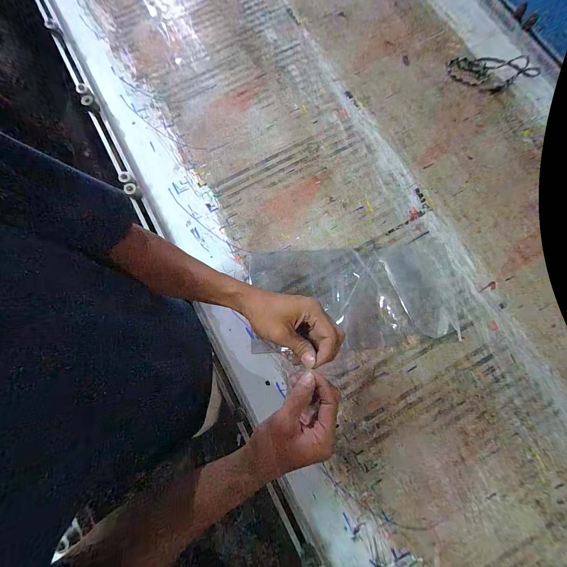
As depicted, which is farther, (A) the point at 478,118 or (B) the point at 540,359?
(A) the point at 478,118

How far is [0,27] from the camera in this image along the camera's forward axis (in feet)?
4.901

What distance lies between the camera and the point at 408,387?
56.4 cm

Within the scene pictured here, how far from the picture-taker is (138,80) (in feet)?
2.368

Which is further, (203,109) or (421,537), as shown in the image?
(203,109)

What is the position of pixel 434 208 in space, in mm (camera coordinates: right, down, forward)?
(392, -195, 645)

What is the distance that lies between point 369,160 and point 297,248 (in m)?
0.320

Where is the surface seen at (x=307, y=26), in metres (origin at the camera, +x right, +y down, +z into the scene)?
(0.073, -0.788, 0.758)

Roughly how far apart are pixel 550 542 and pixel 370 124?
1.034 m

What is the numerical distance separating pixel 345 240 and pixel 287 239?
0.487ft

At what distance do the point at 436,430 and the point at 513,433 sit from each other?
16.6cm

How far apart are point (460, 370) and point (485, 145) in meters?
0.592

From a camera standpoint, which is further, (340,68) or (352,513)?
(340,68)

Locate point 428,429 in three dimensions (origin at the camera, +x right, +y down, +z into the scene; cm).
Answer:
(32.0, 32.3, 54.7)

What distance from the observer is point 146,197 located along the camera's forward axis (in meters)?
0.640

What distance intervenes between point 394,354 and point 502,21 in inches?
40.51

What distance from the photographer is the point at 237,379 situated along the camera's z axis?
0.562 meters

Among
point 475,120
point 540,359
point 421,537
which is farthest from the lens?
point 475,120

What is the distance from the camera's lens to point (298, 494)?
0.528 m

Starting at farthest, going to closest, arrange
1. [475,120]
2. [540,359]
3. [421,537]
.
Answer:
[475,120], [540,359], [421,537]

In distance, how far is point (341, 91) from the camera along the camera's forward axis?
0.715 m

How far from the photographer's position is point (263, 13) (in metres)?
0.769

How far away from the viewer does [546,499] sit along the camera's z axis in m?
0.516
